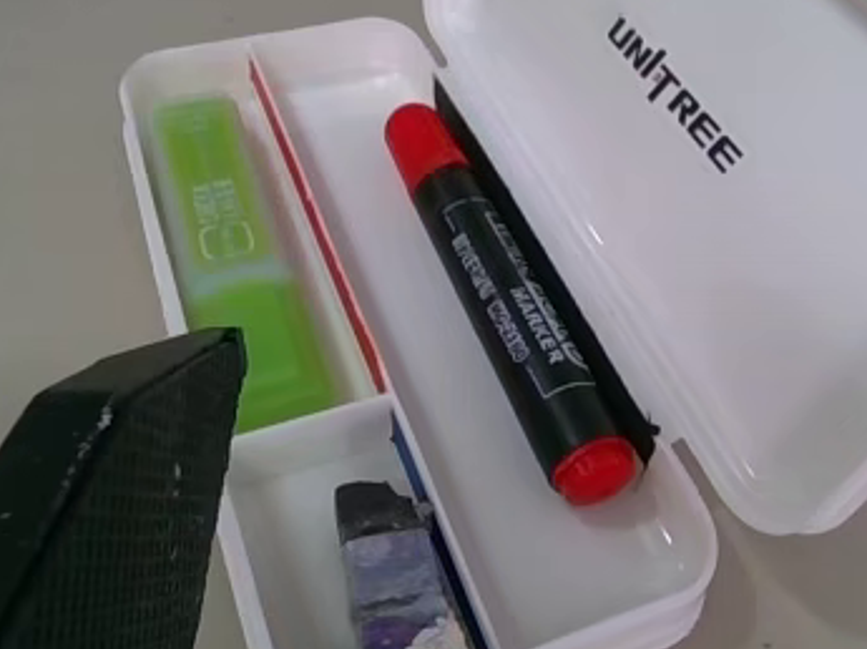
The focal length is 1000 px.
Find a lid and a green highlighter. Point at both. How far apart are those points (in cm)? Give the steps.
Lid: pixel (757, 157), depth ≈ 18.1 cm
Green highlighter: pixel (239, 282), depth ≈ 21.1 cm
Difference in the image plane ≈ 10.4 cm
Depth difference = 21.1 − 18.1 = 3.0 cm
Distance = √(difference in the image plane² + depth difference²) = √(10.4² + 3.0²) = 10.8 cm
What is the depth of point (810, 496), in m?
0.17
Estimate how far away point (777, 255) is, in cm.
17.7
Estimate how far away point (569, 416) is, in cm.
19.1
